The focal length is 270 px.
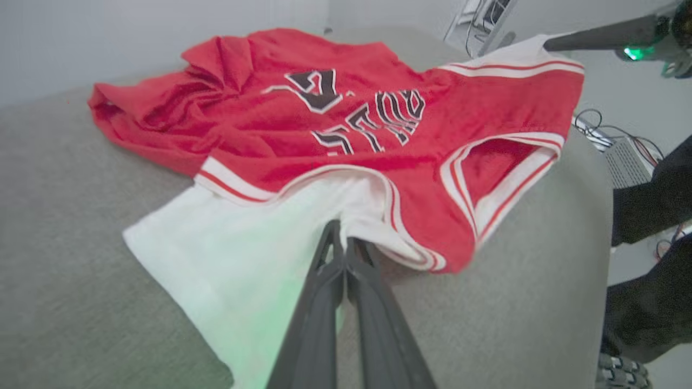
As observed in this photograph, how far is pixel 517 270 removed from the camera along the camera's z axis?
8.80 inches

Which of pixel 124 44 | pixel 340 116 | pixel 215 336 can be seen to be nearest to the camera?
pixel 215 336

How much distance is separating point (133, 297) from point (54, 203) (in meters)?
0.088

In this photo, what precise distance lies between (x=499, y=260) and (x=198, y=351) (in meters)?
0.226

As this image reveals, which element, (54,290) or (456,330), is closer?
(54,290)

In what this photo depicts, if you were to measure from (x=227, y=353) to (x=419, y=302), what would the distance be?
119 mm

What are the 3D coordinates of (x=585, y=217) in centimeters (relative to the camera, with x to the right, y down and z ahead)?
(29.8, 3.8, 31.4)

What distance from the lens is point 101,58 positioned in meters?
0.326

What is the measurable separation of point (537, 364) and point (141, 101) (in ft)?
1.155

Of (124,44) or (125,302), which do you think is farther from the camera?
(124,44)

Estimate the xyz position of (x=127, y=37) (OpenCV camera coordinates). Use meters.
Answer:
(-0.281, -0.195, 0.332)

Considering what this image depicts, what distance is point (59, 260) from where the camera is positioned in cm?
13.9

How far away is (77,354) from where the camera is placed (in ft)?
0.385

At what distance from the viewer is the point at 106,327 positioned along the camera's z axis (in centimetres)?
12.7

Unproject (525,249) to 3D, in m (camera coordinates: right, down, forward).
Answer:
(0.169, 0.059, 0.241)

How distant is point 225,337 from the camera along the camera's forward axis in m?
0.129

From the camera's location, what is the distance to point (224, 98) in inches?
9.01

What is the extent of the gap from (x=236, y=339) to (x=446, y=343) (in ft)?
0.420

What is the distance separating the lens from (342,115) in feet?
0.851

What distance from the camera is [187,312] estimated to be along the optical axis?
13.5 cm

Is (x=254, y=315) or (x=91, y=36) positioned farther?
(x=91, y=36)

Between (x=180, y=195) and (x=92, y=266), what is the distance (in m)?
0.059

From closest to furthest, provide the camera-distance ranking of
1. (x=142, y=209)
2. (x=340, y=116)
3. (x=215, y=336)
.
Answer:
(x=215, y=336), (x=142, y=209), (x=340, y=116)
